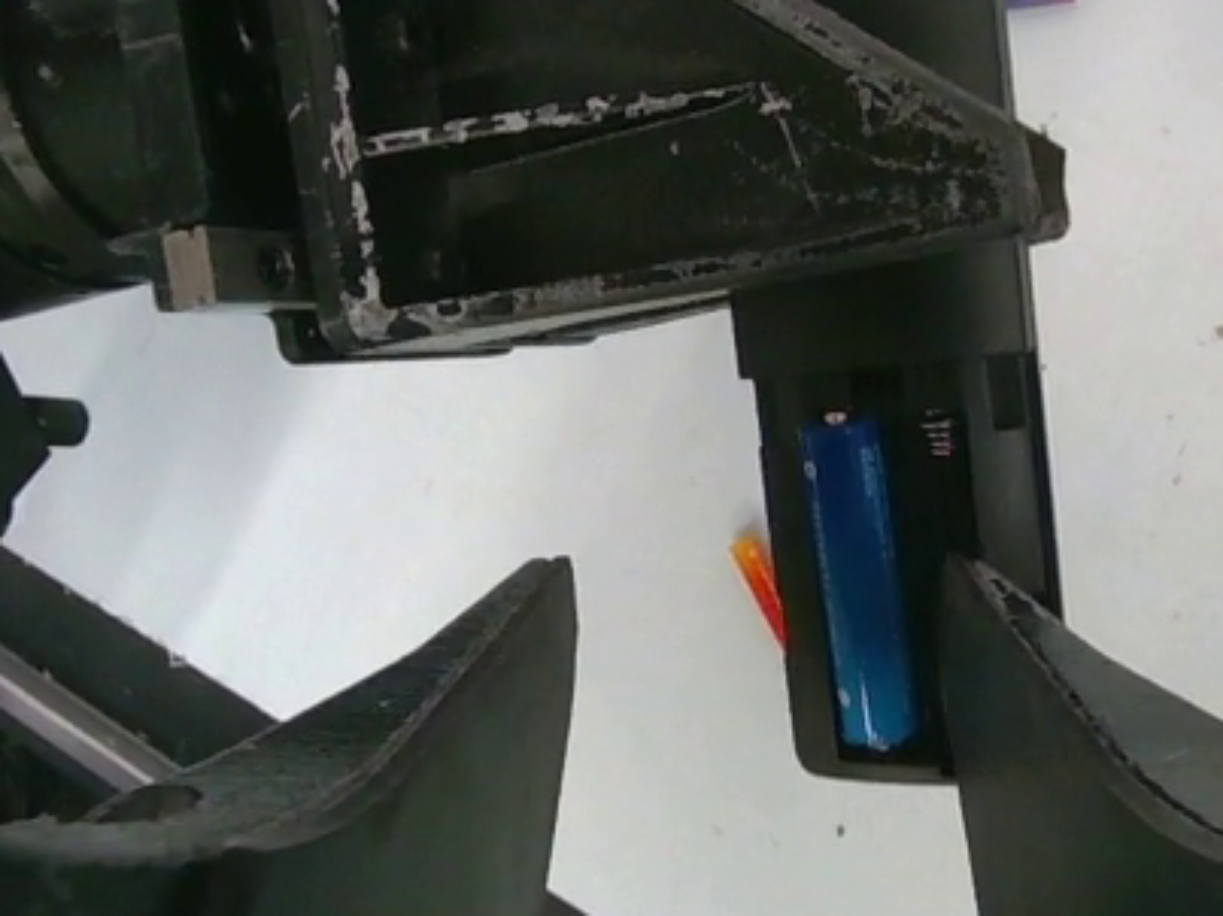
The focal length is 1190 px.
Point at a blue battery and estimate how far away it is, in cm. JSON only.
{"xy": [878, 711], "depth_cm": 14.3}
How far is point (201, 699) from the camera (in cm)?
41.2
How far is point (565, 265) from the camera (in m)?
0.148
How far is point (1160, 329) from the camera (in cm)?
35.1
